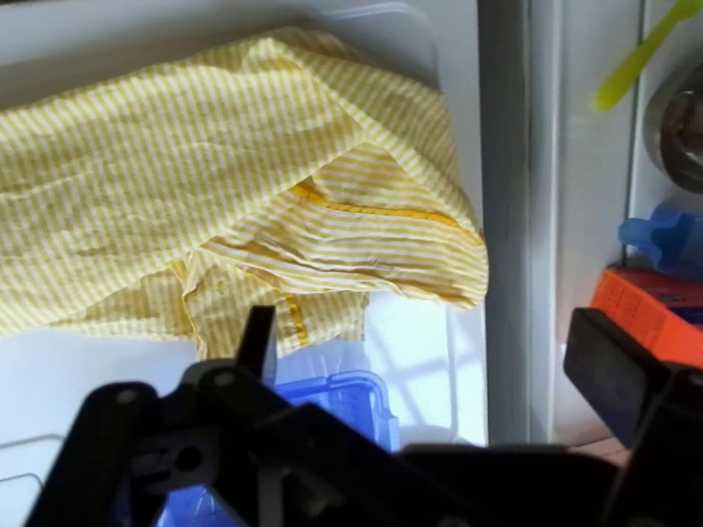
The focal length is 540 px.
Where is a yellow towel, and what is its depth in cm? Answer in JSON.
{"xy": [229, 181], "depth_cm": 42.1}
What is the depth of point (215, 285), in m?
0.48
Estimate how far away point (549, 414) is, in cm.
60.4
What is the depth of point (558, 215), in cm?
52.0
